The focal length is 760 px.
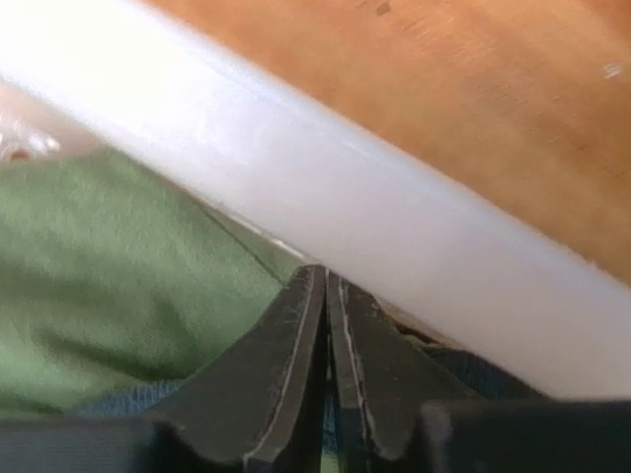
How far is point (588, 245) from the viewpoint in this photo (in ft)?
0.58

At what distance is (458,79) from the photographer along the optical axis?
169mm

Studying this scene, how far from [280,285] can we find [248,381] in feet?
0.27

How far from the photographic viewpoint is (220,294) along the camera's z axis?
0.17m

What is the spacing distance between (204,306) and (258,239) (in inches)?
0.79

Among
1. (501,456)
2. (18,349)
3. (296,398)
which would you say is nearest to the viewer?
(501,456)

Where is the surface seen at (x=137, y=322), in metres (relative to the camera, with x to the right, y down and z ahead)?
(-0.040, 0.019, 0.173)

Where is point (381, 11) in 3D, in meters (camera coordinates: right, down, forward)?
(0.015, -0.051, 0.167)

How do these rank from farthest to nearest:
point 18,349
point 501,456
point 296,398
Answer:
point 18,349
point 296,398
point 501,456

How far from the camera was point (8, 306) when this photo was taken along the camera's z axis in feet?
0.55

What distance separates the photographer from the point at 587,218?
6.92 inches

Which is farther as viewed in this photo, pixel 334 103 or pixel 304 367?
pixel 334 103

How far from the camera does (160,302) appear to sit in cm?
17.5

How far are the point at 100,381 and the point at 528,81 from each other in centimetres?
11.6

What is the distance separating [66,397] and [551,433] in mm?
149

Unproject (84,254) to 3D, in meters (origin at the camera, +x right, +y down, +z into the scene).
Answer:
(-0.052, 0.004, 0.173)

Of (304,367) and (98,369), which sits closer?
(304,367)

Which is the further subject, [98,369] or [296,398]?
[98,369]

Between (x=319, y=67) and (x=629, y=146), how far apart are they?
0.07 metres

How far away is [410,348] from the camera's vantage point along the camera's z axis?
0.332ft

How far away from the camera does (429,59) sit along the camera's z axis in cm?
16.9

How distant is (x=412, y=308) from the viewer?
16.2 cm

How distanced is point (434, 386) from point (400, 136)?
9.4 centimetres
